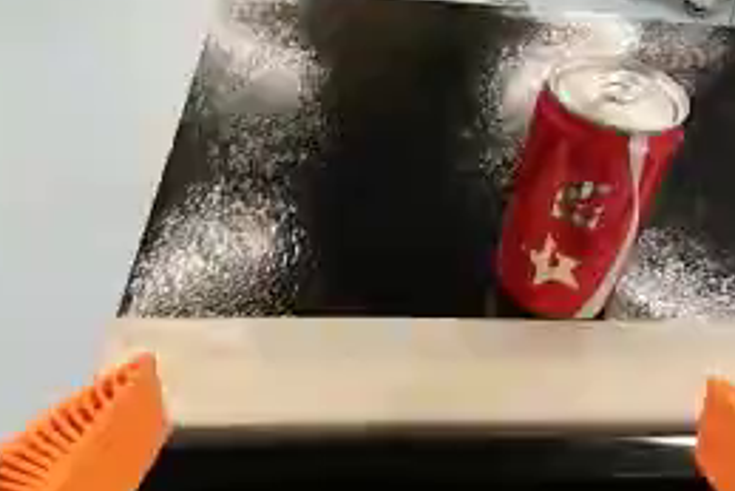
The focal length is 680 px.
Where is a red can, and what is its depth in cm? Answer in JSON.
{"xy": [603, 134], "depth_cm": 23.9}
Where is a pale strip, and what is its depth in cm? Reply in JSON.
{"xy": [236, 376], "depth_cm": 27.7}
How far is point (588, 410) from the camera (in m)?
0.278
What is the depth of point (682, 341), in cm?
31.4
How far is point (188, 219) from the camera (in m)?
0.350
